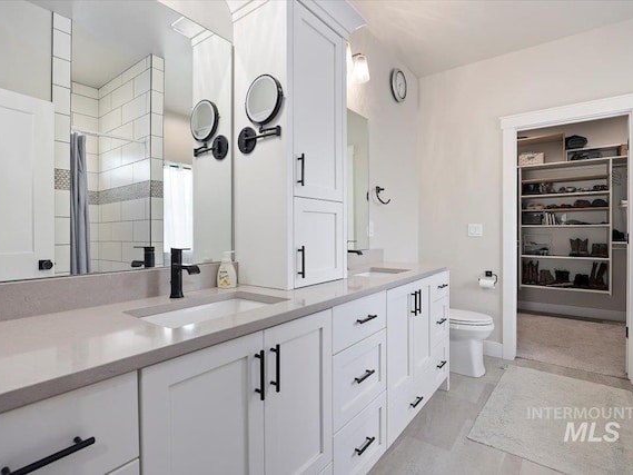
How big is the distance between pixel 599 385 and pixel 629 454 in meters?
0.92

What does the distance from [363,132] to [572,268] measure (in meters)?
3.77

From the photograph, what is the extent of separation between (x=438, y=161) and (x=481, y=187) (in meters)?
0.48

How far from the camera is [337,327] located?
1342 millimetres

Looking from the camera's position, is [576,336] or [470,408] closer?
[470,408]

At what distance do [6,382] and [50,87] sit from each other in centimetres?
96

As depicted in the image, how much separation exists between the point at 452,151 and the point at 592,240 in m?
2.55

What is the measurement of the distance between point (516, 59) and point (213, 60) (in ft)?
9.15

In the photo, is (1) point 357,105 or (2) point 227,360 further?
(1) point 357,105

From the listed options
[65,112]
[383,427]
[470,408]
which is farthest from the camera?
[470,408]

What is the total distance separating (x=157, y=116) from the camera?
55.9 inches

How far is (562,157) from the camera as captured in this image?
180 inches

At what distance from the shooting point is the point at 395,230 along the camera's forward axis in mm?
3096

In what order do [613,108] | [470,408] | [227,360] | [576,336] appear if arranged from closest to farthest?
[227,360]
[470,408]
[613,108]
[576,336]

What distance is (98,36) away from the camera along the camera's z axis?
48.8 inches

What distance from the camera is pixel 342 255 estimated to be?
6.16ft

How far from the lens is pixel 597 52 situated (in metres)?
2.78

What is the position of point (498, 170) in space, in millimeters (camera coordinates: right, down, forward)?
(1647, -604, 3182)

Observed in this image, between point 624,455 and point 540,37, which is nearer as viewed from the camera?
point 624,455

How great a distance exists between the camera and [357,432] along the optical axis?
147 centimetres

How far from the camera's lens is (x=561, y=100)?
2.92 m

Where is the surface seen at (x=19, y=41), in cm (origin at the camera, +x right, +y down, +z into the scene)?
(-91, -60, 105)

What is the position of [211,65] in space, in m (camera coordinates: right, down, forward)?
(-0.50, -0.82, 1.63)
